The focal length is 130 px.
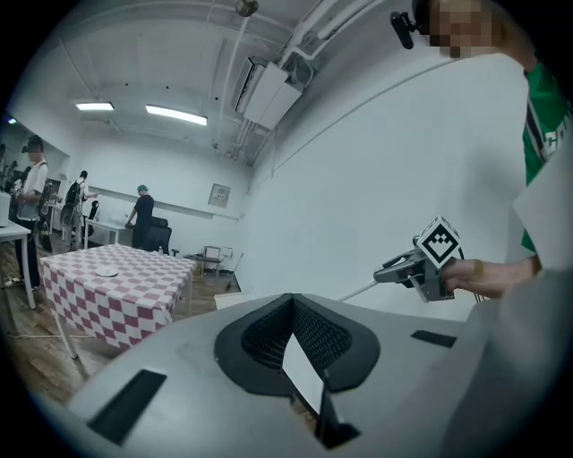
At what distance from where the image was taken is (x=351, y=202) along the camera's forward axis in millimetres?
698

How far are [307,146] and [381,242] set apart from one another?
1165 mm

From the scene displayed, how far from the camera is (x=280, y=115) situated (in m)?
1.594

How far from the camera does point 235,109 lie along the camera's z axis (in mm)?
1540

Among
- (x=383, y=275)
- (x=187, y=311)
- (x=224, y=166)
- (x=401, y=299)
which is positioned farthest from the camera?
(x=224, y=166)

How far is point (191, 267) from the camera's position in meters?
1.045

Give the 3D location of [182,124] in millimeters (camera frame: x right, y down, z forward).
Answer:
(-2364, -2293, 2065)

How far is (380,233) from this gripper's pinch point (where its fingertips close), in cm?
56.9

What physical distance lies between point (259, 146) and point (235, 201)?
150.5 centimetres

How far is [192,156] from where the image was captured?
273.5 centimetres

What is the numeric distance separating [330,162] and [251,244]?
1758mm

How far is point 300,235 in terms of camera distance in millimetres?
1057

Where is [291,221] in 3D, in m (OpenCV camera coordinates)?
(0.014, -0.067, 1.221)

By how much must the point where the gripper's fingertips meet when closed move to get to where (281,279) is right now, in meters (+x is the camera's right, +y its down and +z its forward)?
(-0.083, 0.402, 1.061)

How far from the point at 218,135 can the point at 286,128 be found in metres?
1.452

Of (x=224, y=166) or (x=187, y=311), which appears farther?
(x=224, y=166)

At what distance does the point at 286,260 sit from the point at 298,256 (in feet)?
0.584

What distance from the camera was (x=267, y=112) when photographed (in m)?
1.545

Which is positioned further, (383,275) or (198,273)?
(198,273)

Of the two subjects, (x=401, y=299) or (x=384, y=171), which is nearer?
(x=401, y=299)

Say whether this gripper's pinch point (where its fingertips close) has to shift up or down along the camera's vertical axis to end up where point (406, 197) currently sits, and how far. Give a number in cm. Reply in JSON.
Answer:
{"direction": "up", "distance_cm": 18.2}

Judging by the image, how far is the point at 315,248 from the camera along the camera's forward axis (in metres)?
0.881

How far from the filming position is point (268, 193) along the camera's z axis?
1959 millimetres

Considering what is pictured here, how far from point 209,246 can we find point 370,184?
336.1 cm

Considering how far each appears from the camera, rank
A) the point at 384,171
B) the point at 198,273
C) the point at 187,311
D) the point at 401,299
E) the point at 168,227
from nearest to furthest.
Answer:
the point at 401,299 < the point at 384,171 < the point at 187,311 < the point at 168,227 < the point at 198,273

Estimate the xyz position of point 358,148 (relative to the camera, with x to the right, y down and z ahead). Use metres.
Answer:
(0.411, -0.486, 0.693)

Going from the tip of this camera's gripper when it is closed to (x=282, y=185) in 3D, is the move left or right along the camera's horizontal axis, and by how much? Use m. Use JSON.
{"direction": "left", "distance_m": 0.097}
